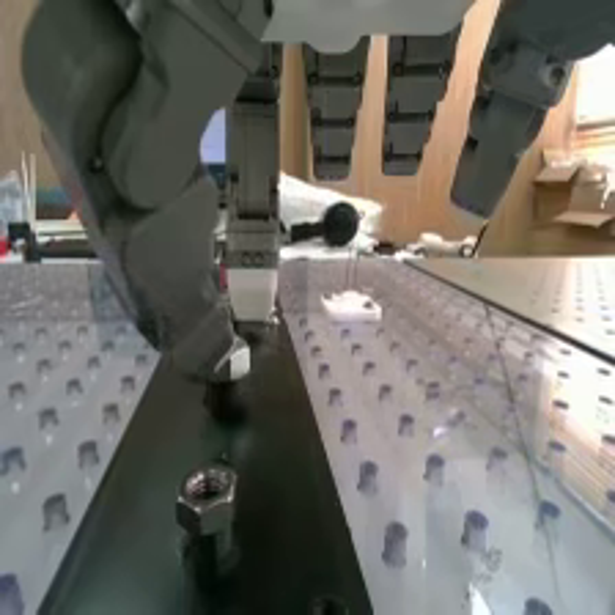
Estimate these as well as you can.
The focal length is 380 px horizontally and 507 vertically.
What distance separates the shiny metal hex nut seen at <207, 498> from the camera?
Answer: It's about 3.5 in away.
please estimate depth for pixel <536, 144>
Answer: 116.0 in, roughly.
Range to pixel <160, 369>?
Answer: The depth is 6.9 in.
Estimate the camera's range to pixel <481, 544>.
Answer: 4.1 in or so.
Next, the distance between the shiny metal hex nut seen at <207, 498> and pixel <339, 473>.
Answer: Roughly 2.1 in in a straight line.
Does pixel <339, 473> fall at a range of less than 3 in from the camera? True or false?
Answer: False.
How far is pixel <341, 210> from pixel <457, 594>?
Answer: 40.4 in or so.
When you look at this photo, can you tell me which of the two, pixel <341, 210> or pixel <457, 594>, is positioned farther away from the camera that took it?
Answer: That's pixel <341, 210>.
